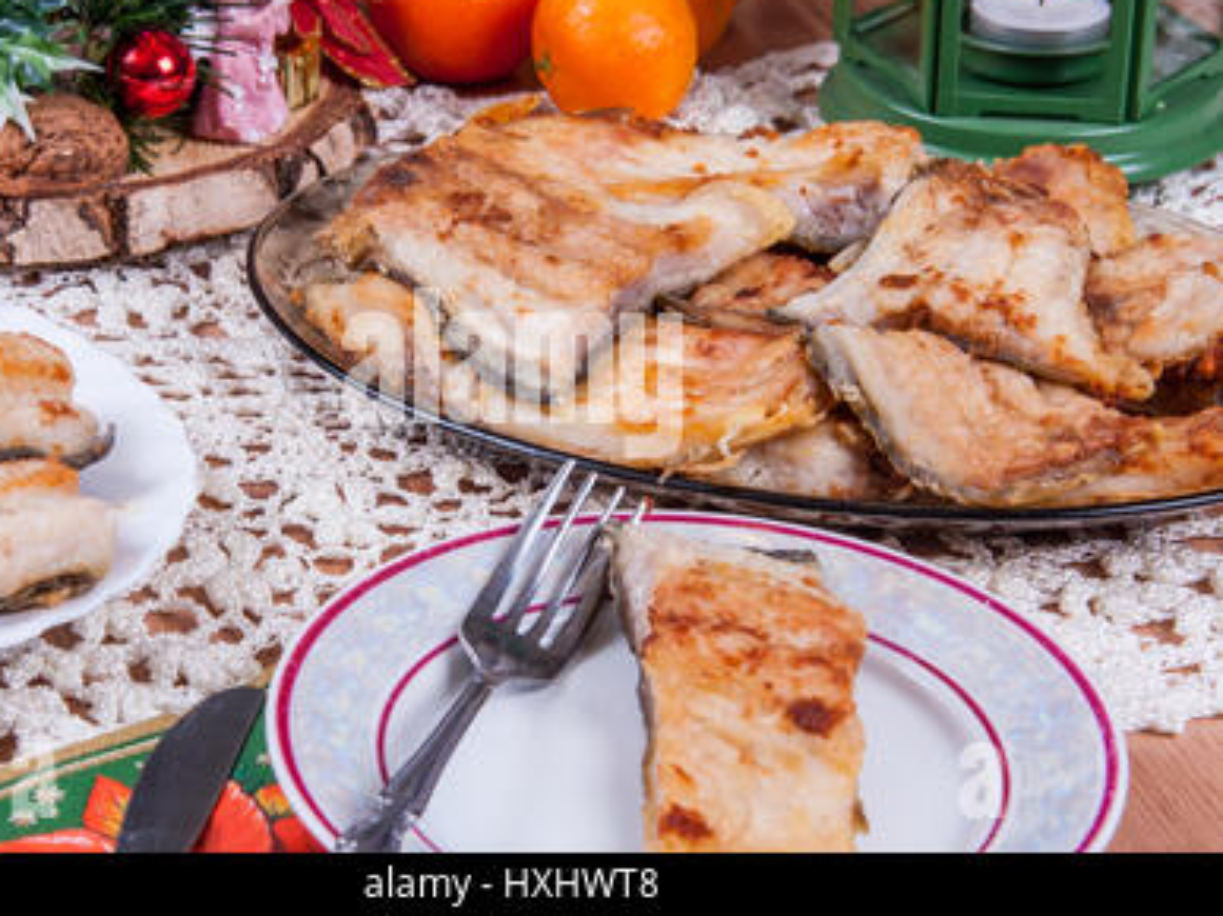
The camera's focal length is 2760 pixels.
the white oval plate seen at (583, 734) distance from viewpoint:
25.1 inches
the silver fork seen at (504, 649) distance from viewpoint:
25.6 inches
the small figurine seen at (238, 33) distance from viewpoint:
36.7 inches
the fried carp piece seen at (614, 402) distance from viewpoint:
28.7 inches
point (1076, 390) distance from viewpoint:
29.0 inches
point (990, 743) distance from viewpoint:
24.5 inches
